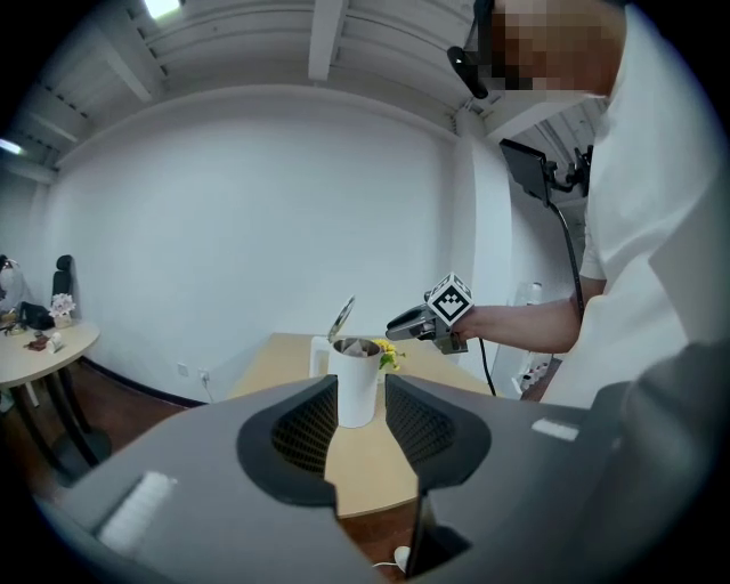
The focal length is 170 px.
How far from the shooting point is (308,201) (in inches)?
41.23

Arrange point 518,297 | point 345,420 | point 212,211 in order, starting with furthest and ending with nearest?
point 518,297 > point 212,211 > point 345,420

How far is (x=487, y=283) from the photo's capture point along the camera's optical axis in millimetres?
1201

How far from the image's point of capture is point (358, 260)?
116.9 cm

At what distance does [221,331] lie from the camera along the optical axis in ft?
3.214

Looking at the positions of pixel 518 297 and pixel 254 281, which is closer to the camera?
pixel 254 281

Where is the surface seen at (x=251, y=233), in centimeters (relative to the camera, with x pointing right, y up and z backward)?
(-74.8, 37.6, -97.9)

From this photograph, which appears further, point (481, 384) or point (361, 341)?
point (481, 384)

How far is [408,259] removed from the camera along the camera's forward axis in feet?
4.136

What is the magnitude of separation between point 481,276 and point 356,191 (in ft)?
3.710

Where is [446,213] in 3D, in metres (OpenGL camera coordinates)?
(0.686, 0.652, -1.315)

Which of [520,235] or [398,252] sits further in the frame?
[520,235]

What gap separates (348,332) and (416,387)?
1.141 meters

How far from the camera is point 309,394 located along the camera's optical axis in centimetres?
8.4

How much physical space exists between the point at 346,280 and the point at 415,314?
803mm

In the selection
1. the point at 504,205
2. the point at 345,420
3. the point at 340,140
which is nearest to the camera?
the point at 345,420

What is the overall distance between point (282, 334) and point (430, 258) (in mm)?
1224

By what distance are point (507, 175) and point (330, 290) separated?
1.971 metres

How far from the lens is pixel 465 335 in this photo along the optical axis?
0.330m

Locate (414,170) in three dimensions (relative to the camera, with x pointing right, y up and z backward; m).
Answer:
(0.395, 0.973, -1.203)

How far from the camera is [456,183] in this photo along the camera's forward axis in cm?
128.3

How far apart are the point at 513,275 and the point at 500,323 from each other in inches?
81.22

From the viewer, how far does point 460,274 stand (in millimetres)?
1268
